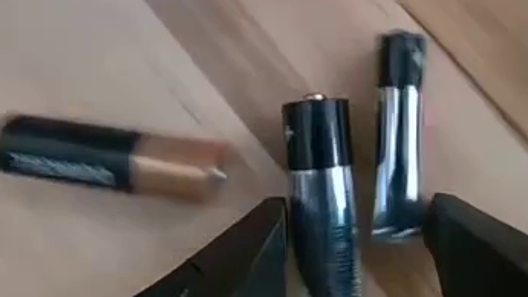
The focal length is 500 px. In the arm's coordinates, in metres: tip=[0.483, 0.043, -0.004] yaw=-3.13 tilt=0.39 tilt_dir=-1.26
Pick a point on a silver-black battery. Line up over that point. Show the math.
Silver-black battery: at (325, 216)
Where the gripper would land: (368, 218)
Gap right in the image ≈ -0.008 m
Gap up in the image ≈ 0.002 m
Image right, in the arm's axes = (cos(yaw), sin(yaw)) = (cos(-3.13), sin(-3.13)) = (-1.000, -0.012)
Image up, in the arm's axes = (-sin(yaw), cos(yaw)) = (0.012, -1.000)
Move = gap right · image right + gap up · image up = -0.008 · (-1.000, -0.012) + 0.002 · (0.012, -1.000) = (0.008, -0.002) m
Target = tip + move = (0.483, 0.043) + (0.008, -0.002) = (0.491, 0.041) m
Distance to move = √(0.008² + (-0.002)²) = 0.008 m
Lined up already (within 0.02 m)? 0.008 < 0.02, so yes
